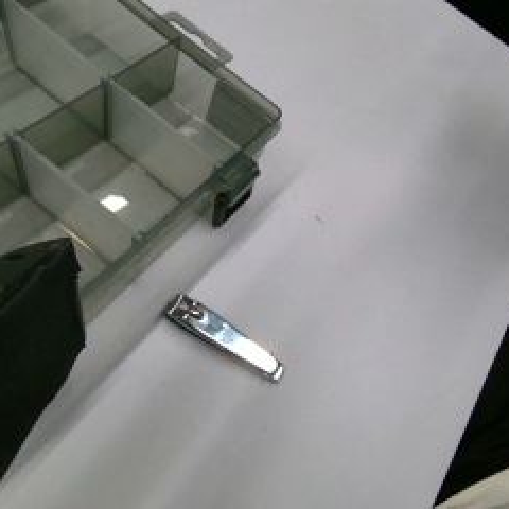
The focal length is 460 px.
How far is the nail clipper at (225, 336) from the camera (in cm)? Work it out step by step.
Actual size ≈ 5.8 cm
Opposite edges: (171, 303), (284, 372)
Size in pixels = √((284 - 171)² + (372 - 303)²) = 132 px
Distance = focal length · actual size / size in pixels = 460 · 5.8 / 132 = 20.2 cm
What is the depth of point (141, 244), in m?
0.171
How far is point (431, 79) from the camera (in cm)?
34.6
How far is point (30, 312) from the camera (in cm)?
7.2
